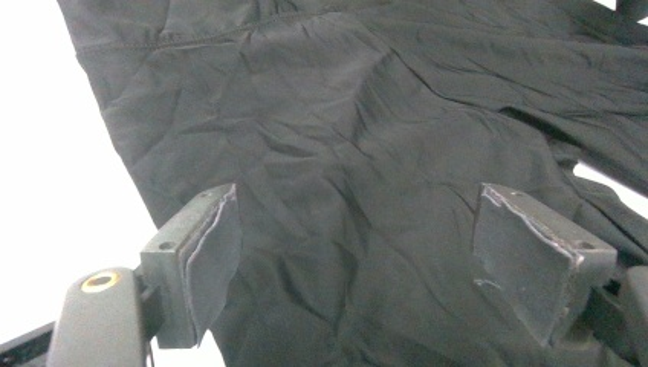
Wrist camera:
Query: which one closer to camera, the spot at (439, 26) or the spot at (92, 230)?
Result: The spot at (92, 230)
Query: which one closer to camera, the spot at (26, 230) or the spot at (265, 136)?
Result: The spot at (26, 230)
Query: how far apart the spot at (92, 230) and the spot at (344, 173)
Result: Approx. 11.2 cm
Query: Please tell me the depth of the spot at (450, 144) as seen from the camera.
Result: Approx. 18.9 cm
